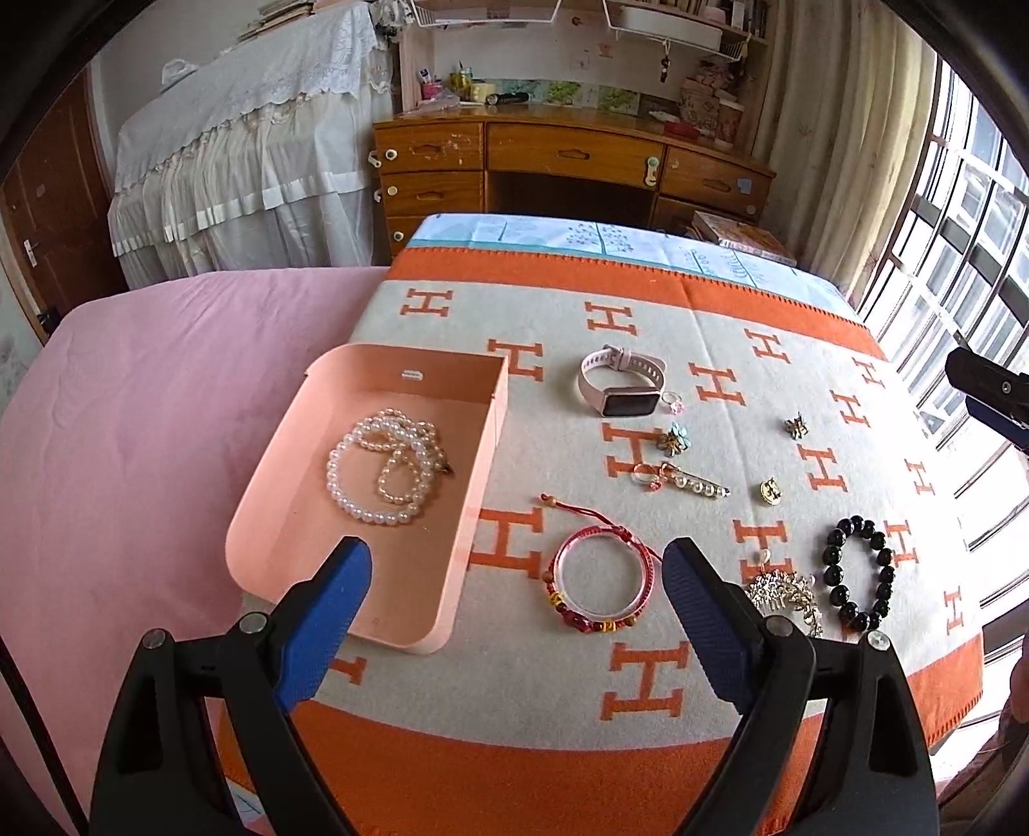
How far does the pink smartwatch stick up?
1 in
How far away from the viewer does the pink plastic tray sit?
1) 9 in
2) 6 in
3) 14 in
1) 9 in
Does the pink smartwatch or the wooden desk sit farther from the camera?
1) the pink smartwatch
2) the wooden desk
2) the wooden desk
